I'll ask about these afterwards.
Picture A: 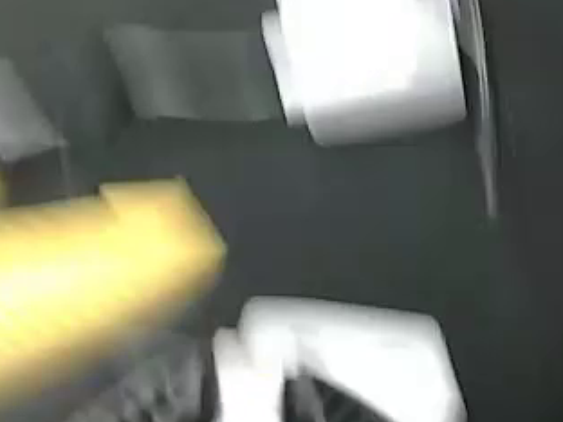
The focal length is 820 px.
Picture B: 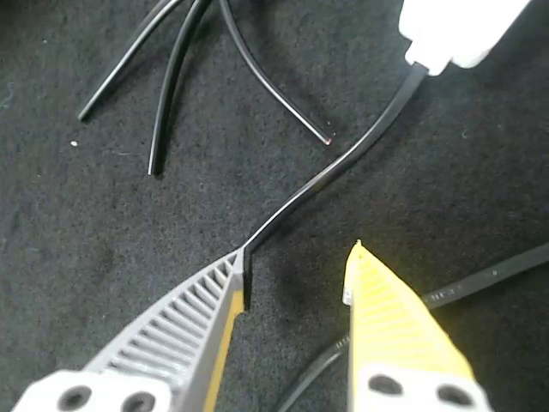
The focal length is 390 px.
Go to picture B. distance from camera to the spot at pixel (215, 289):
105 mm.
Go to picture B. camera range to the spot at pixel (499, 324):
121 mm.
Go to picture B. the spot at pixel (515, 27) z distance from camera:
119 mm.
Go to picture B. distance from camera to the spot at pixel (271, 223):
133 mm.
